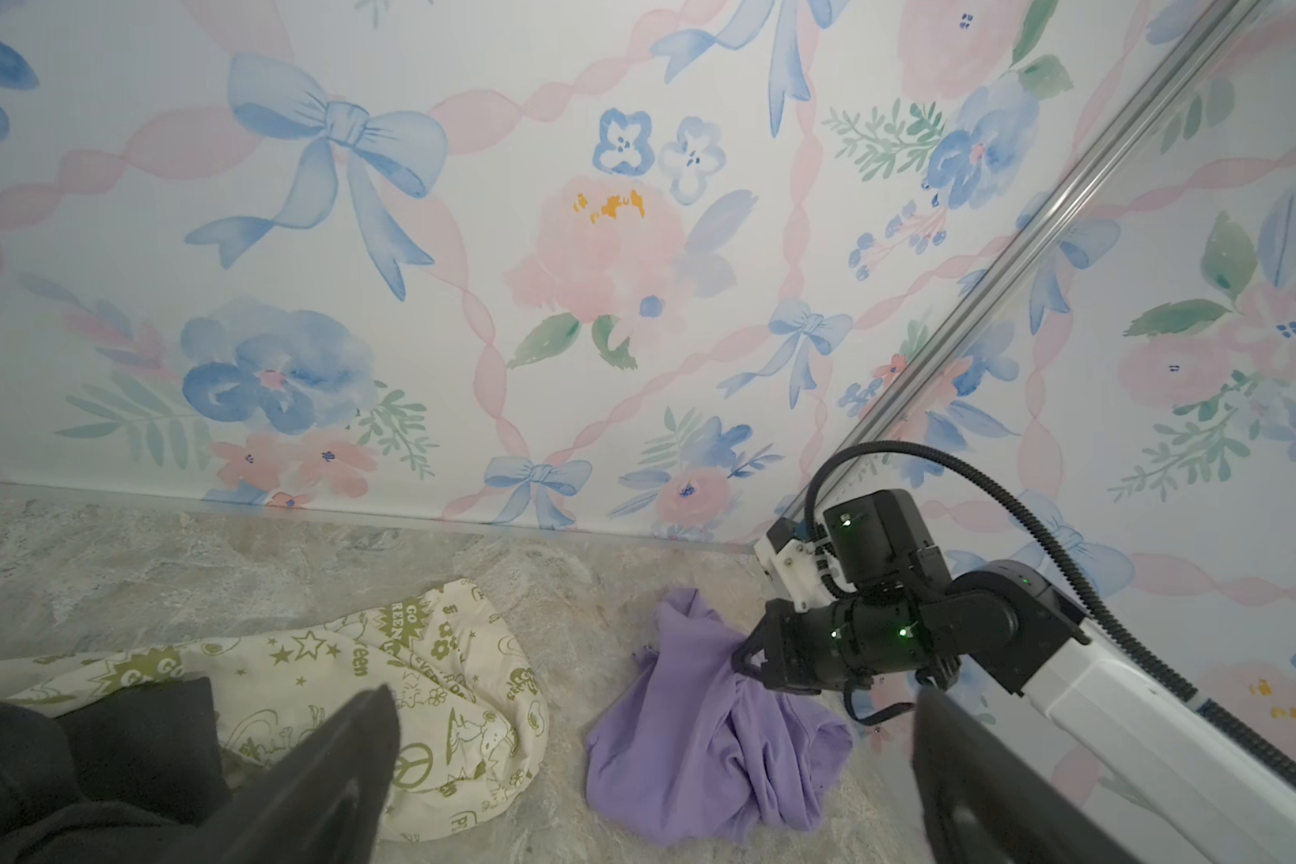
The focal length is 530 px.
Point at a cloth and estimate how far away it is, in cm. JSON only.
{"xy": [712, 757], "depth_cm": 55.9}
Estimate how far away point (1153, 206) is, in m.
0.66
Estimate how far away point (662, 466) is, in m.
0.78
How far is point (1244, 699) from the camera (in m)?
0.53
